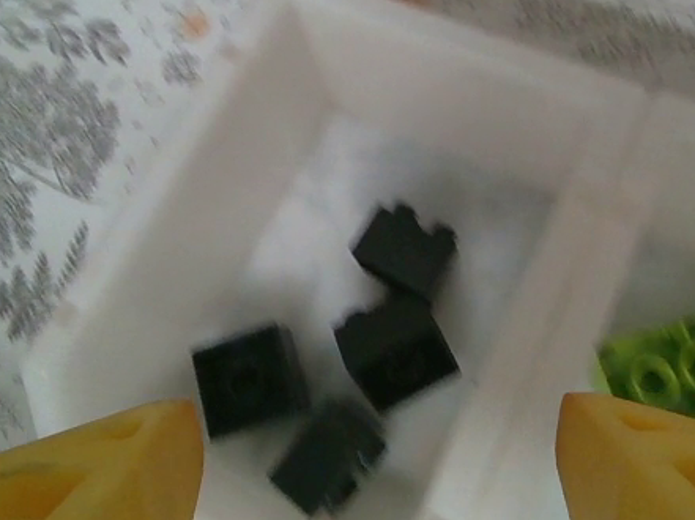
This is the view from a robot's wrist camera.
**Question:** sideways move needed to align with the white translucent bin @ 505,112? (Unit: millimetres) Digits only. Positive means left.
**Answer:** -41

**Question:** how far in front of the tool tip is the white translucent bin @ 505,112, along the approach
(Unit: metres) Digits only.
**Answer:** 0.112

